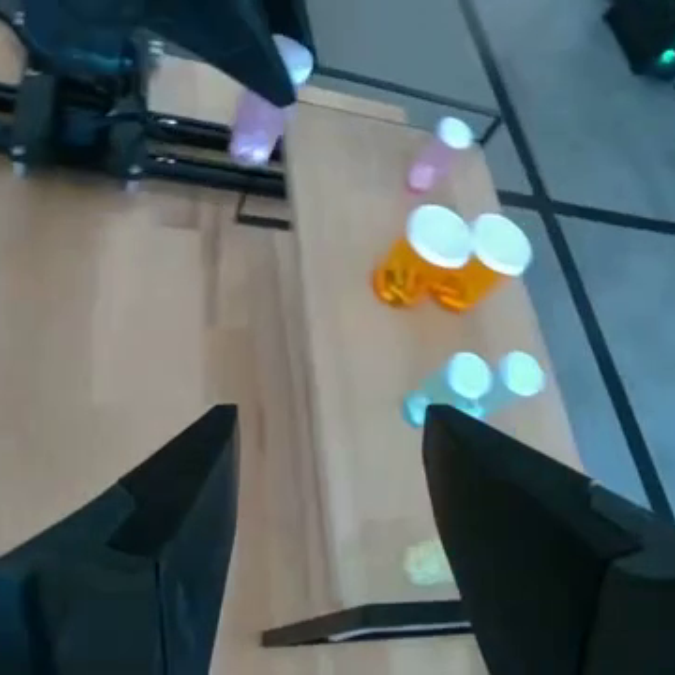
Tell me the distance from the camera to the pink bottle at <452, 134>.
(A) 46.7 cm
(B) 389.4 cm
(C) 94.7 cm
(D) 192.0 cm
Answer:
A
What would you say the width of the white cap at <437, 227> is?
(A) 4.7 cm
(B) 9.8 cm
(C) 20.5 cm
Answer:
A
